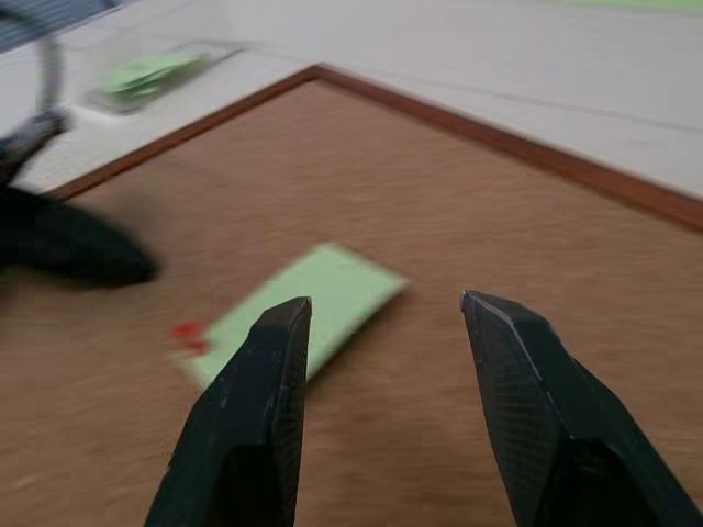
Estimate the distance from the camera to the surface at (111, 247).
The surface at (111, 247) sits about 19.9 centimetres away.

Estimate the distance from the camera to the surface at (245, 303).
The surface at (245, 303) sits about 17.9 centimetres away.

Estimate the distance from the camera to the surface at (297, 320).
The surface at (297, 320) sits about 8.7 centimetres away.

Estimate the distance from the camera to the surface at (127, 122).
The surface at (127, 122) sits about 34.9 centimetres away.

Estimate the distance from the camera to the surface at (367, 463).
The surface at (367, 463) sits about 12.8 centimetres away.

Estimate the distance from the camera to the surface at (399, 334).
The surface at (399, 334) sits about 15.7 centimetres away.

